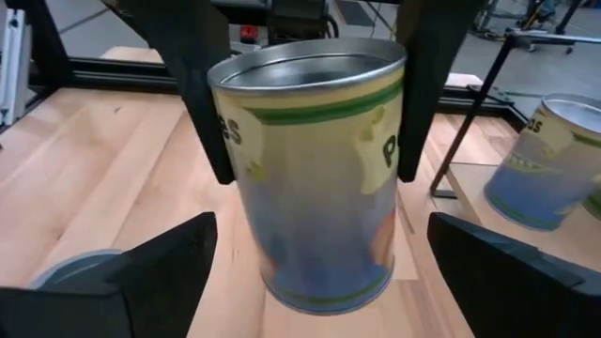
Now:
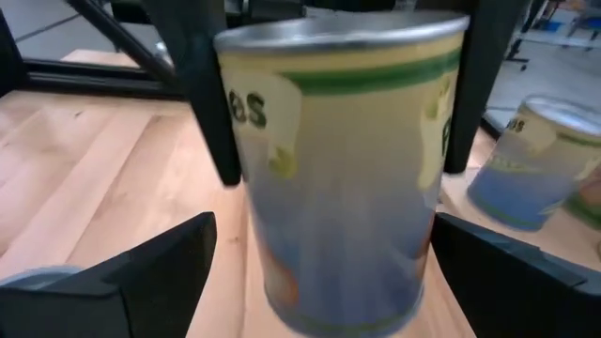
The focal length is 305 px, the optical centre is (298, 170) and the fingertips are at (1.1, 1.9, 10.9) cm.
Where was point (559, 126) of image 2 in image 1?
[577, 127]
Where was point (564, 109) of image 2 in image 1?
[589, 108]
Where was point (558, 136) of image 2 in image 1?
[576, 138]
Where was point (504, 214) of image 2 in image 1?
[520, 213]
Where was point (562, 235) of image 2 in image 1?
[582, 234]
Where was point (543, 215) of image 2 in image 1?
[559, 215]
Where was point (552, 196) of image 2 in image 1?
[569, 197]
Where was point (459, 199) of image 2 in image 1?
[475, 197]
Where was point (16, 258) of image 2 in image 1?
[70, 243]
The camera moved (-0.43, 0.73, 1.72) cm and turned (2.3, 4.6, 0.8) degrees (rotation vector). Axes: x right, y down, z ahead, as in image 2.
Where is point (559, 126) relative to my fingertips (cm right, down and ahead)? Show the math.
In image 1: (577, 127)
Lens distortion: small
With the camera's turn undone = (577, 127) rotated by (-2.3, -4.6, -0.8) degrees = (533, 138)
Parallax in x = 533 − 559 = -26 px
Pixels from centre = 533 − 298 = 235 px
Depth = (focal length × move right − pixels from centre × move ahead) / parallax = (305 × (-0.43) − 235 × 1.72) / (-26) = (-131.15 − 404.2) / (-26) = -535.35 / (-26) = 20.6 cm
Right of the camera ≈ 17.9 cm
Down from the camera ≈ -3.0 cm
Offset = (right, down, depth) − fingertips = (17.9, -3.0, 20.6) − (1.1, 1.9, 10.9) = (16.8, -4.9, 9.7) cm
Between the fingers? no
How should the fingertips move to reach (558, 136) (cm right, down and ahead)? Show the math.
In image 1: (576, 138)
Lens distortion: small
With the camera's turn undone = (576, 138) rotated by (-2.3, -4.6, -0.8) degrees = (533, 149)
Parallax in x = 533 − 558 = -25 px
Pixels from centre = 533 − 298 = 235 px
Depth = (focal length × move right − pixels from centre × move ahead) / parallax = (305 × (-0.43) − 235 × 1.72) / (-25) = (-131.15 − 404.2) / (-25) = -535.35 / (-25) = 21.4 cm
Right of the camera ≈ 18.5 cm
Down from the camera ≈ -2.4 cm
Offset = (right, down, depth) − fingertips = (18.5, -2.4, 21.4) − (1.1, 1.9, 10.9) = (17.4, -4.3, 10.5) cm
Between the fingers? no
